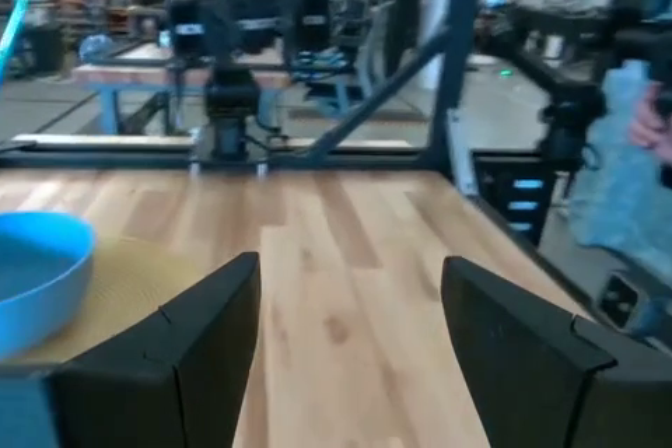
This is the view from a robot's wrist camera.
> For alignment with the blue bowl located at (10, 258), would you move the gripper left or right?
Left
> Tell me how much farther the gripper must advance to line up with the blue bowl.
28.3 centimetres
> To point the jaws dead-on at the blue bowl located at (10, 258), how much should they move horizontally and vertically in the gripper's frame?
Left by 30.3 centimetres, down by 14.1 centimetres
